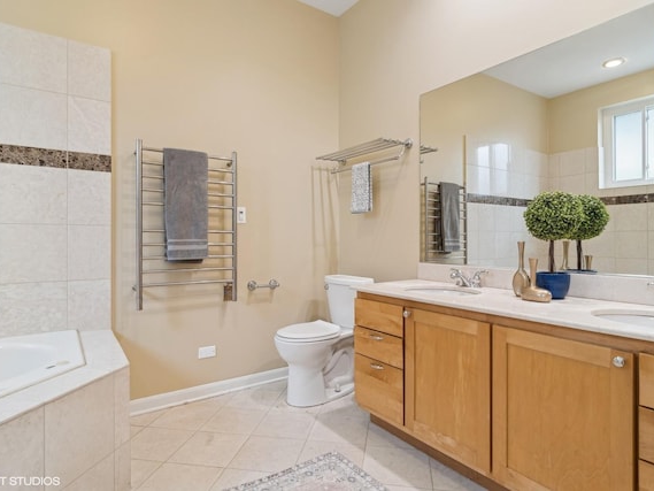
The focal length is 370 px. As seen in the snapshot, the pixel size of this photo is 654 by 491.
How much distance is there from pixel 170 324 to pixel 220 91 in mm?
1614

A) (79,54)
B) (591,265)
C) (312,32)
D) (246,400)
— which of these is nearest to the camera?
(591,265)

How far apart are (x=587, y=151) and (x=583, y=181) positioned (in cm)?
13

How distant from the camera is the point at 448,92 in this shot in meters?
2.26

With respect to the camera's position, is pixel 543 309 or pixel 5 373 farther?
pixel 5 373

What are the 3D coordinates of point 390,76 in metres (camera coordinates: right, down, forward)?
(0.45, -1.21, 2.67)

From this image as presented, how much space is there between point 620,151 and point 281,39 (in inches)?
93.7

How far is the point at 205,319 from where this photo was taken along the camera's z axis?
2.56 metres

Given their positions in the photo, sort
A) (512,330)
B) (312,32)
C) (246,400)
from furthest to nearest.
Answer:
(312,32)
(246,400)
(512,330)

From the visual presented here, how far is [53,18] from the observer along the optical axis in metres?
2.08

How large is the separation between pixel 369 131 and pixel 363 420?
2011 mm

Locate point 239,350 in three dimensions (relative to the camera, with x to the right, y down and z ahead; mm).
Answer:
(-626, 751, 2701)

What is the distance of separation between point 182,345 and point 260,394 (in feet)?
2.06

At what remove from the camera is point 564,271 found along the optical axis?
5.51 feet

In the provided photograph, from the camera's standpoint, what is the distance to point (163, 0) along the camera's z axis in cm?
239

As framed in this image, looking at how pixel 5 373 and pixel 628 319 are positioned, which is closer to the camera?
pixel 628 319

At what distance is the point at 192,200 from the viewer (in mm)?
2374

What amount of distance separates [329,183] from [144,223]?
1.46 m

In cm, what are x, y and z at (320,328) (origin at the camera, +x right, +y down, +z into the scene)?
(-5, 56, 254)

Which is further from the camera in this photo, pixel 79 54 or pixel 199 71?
pixel 199 71

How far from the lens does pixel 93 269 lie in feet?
7.13

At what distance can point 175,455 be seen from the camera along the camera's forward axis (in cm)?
185

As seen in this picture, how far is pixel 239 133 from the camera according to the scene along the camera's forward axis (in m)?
2.70
